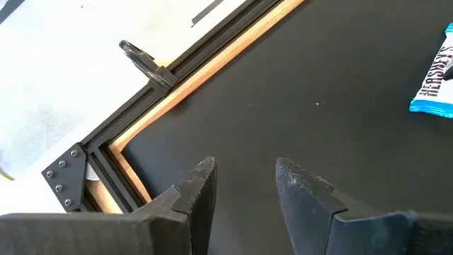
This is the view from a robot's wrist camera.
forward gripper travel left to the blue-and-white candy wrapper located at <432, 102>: 119 mm
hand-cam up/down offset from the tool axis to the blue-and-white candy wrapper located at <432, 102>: up by 5 mm
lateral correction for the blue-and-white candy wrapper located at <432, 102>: right
